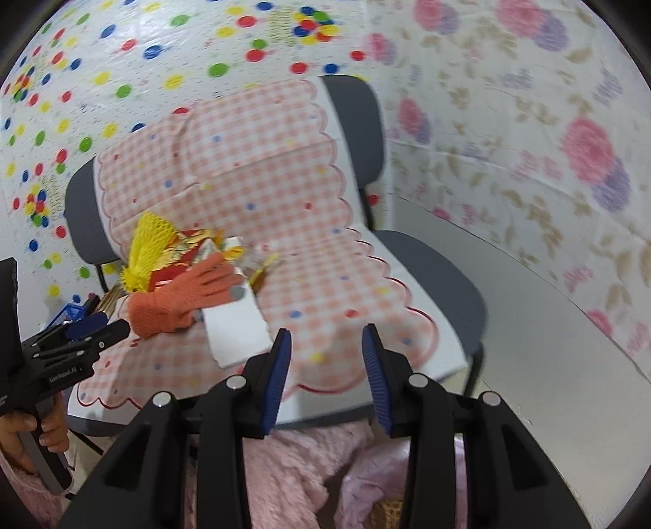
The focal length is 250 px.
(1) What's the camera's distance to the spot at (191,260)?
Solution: 37.6 cm.
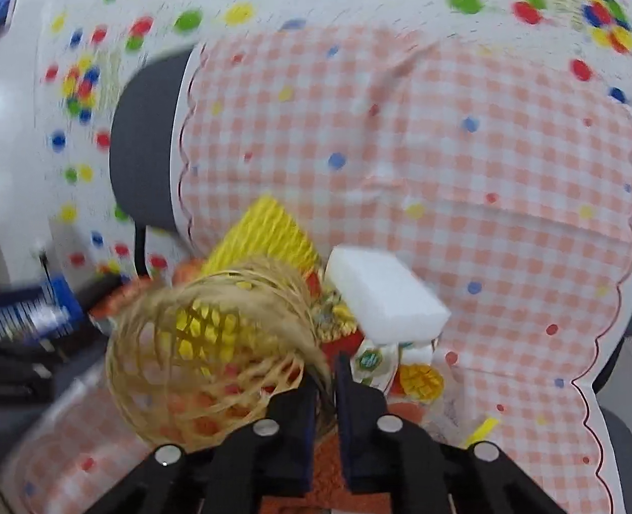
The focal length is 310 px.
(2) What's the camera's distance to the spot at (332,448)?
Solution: 17.3 cm.
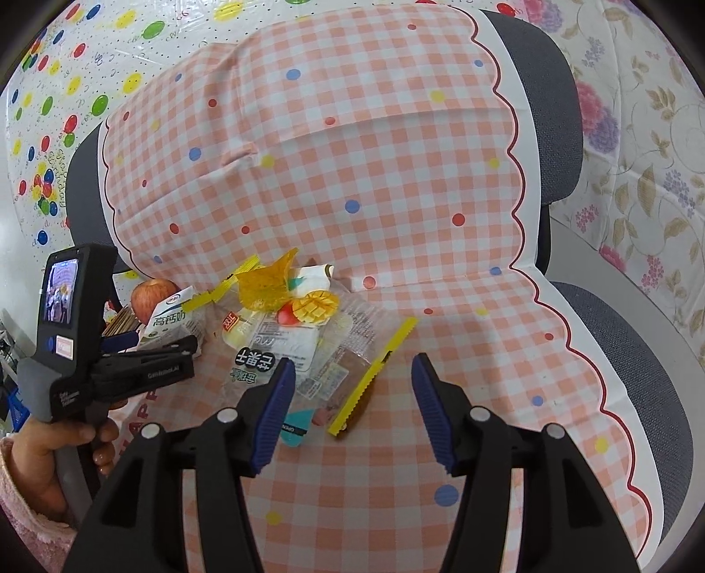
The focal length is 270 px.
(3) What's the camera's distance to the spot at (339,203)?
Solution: 27.1 cm.
